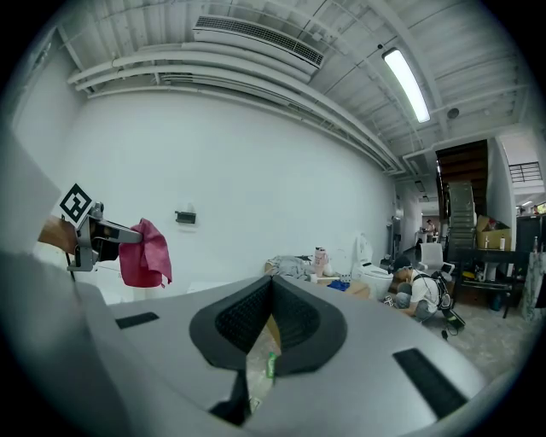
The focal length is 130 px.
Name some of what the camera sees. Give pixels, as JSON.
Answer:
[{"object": "cloth", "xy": [144, 253]}]

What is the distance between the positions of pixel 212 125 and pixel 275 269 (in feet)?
5.154

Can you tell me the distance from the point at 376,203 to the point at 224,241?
2886 millimetres

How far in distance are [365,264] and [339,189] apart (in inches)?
50.30

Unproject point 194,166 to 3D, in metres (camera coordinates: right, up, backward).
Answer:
(-0.748, 0.477, -1.064)

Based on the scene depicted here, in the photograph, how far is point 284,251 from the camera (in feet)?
4.564

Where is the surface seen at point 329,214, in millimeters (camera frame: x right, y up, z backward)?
(762, 22, -1677)

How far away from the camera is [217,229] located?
44.64 inches

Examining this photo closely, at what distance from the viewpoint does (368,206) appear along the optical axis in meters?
2.130

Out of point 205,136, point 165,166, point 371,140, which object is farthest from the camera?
point 371,140

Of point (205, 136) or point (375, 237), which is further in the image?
point (375, 237)

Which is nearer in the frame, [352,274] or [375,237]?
[352,274]

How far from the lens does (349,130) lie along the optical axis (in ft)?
5.001

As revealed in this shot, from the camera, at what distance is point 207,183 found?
3.638ft

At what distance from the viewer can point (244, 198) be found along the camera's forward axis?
1239 mm

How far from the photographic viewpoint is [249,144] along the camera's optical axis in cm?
127.9

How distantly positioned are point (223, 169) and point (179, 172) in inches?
16.41

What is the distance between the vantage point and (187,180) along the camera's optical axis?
1036 millimetres
